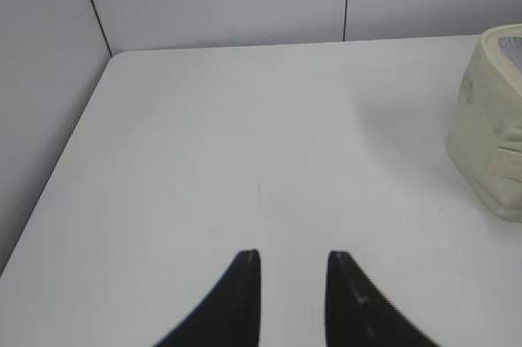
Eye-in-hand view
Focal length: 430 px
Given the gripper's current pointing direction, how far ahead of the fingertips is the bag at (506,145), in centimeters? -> 27.6 centimeters
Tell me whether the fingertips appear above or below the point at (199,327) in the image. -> above
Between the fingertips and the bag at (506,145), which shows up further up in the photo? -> the bag at (506,145)
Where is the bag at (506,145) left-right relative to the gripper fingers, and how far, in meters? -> right 0.197 meters
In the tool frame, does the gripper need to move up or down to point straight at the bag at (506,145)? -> down
